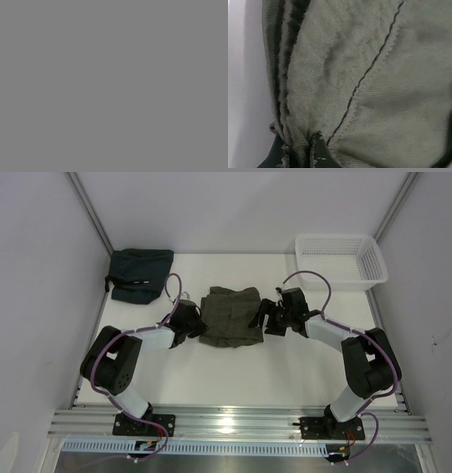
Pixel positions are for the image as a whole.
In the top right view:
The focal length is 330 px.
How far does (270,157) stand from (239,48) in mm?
54

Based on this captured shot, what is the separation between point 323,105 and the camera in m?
0.152

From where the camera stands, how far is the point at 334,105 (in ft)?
0.522

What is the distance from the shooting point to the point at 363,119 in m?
0.176

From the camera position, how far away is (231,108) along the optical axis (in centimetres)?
13.9

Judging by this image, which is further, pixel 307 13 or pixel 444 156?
pixel 444 156

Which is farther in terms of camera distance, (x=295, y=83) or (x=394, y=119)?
(x=394, y=119)

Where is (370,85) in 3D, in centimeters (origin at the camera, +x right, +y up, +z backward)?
(1.5, -0.1, -17.7)

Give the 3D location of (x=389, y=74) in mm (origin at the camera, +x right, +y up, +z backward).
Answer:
(26, 5, -183)

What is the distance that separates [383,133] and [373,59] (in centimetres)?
4.3

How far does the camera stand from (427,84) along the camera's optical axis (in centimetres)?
20.7

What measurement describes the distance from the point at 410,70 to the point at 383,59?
0.072 ft

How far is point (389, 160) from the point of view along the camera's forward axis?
7.67 inches

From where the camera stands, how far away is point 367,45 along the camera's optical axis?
17.1 centimetres

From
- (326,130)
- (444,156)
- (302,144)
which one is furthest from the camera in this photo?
(444,156)

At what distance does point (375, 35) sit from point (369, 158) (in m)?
0.068

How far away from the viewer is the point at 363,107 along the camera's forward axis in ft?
0.574
